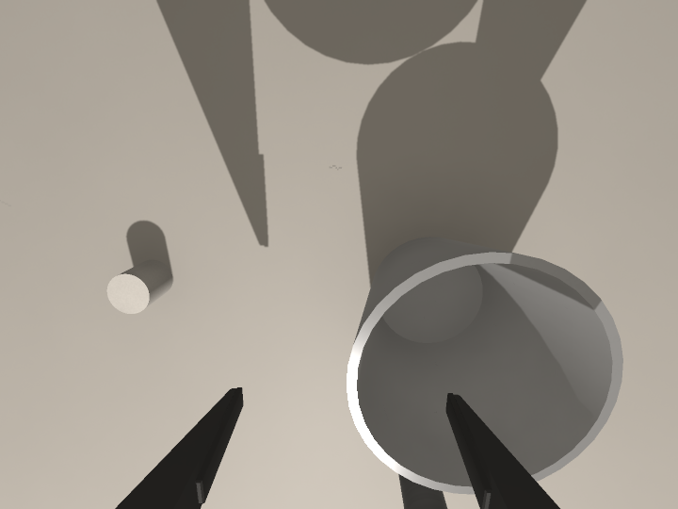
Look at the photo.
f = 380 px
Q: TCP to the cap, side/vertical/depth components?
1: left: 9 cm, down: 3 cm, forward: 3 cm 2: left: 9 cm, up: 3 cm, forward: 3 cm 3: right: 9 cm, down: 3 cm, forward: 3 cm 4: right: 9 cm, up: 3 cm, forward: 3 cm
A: 2
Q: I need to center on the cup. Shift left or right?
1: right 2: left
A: 1
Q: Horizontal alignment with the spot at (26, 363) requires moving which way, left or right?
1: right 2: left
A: 2
